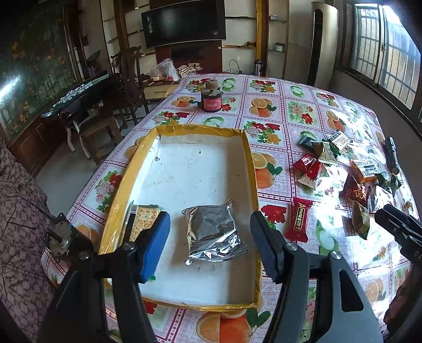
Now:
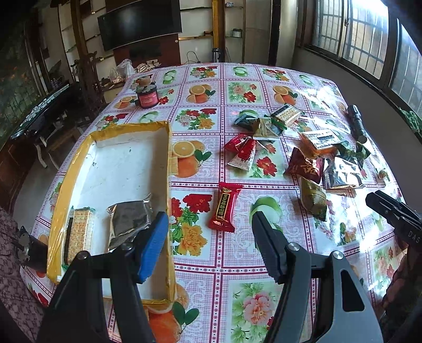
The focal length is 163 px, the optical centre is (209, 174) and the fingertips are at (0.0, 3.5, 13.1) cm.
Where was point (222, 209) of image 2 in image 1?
[299, 221]
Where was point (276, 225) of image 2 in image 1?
[334, 239]
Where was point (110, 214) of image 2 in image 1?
[187, 216]
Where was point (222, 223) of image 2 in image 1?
[298, 234]
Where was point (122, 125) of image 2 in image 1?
[192, 125]
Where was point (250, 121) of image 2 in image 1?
[313, 144]
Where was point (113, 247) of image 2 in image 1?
[196, 251]
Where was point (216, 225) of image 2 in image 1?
[292, 235]
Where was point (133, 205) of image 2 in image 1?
[217, 210]
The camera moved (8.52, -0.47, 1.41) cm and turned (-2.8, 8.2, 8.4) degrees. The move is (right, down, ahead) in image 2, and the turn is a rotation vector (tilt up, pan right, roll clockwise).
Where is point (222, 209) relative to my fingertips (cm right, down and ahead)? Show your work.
In image 1: (299, 221)
Lens distortion: too large to triangulate
Depth: about 19.4 cm
Right of the camera = (x - centre x) * depth / focal length = (222 - 209) * 19.4 / 163 = 1.5 cm
Down from the camera = (y - centre y) * depth / focal length = (209 - 174) * 19.4 / 163 = 4.2 cm
Offset = (right, down, depth) - fingertips = (1.5, 4.2, 19.4) - (0.0, 3.5, 13.1) = (1.5, 0.7, 6.3) cm
Between the fingers? no
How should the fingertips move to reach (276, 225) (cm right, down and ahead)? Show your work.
In image 1: (334, 239)
Lens distortion: too large to triangulate
Depth: about 19.2 cm
Right of the camera: about 8.7 cm
Down from the camera: about 6.8 cm
Offset = (right, down, depth) - fingertips = (8.7, 6.8, 19.2) - (0.0, 3.5, 13.1) = (8.7, 3.3, 6.1) cm
Between the fingers? no
